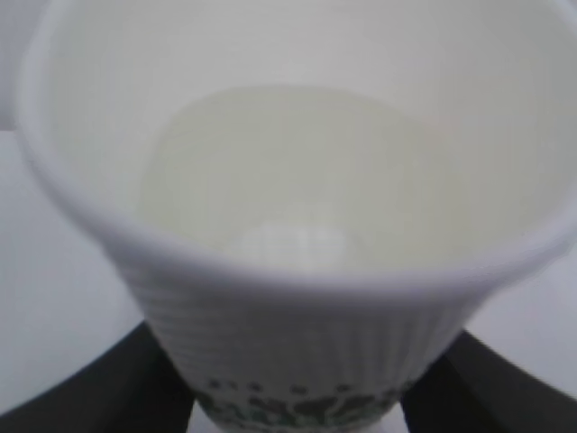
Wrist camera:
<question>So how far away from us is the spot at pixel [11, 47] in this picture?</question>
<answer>24.9 cm</answer>
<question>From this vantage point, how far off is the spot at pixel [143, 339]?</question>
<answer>9.1 cm</answer>
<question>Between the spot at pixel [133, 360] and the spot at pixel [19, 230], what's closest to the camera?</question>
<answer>the spot at pixel [133, 360]</answer>
